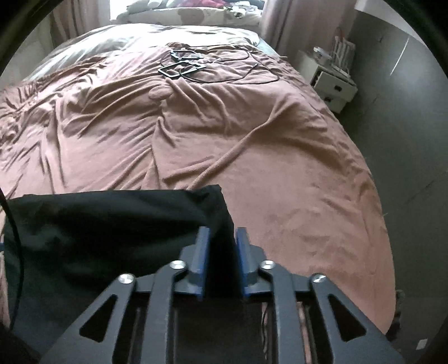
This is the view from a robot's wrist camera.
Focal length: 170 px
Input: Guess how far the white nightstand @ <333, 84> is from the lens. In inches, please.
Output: 35.8 in
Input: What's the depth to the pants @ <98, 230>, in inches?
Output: 5.3 in
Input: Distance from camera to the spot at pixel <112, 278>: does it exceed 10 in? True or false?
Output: false
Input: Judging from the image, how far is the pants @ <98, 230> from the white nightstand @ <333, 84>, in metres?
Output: 1.445 m
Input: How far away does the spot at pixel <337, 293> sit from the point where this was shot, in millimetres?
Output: 52 mm
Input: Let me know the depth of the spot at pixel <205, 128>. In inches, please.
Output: 10.1 in
